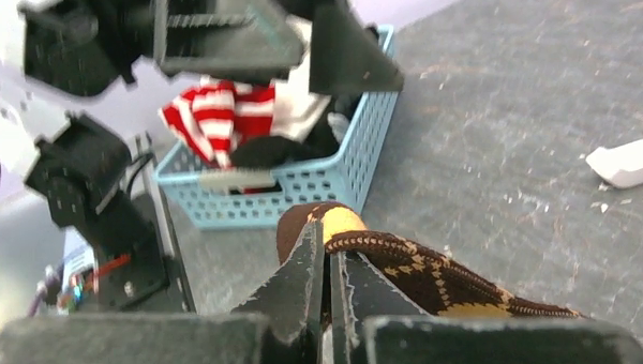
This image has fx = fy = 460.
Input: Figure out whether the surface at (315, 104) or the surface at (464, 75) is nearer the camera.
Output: the surface at (315, 104)
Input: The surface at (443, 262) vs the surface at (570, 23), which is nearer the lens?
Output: the surface at (443, 262)
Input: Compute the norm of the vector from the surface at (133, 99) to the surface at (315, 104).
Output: 42.5 cm
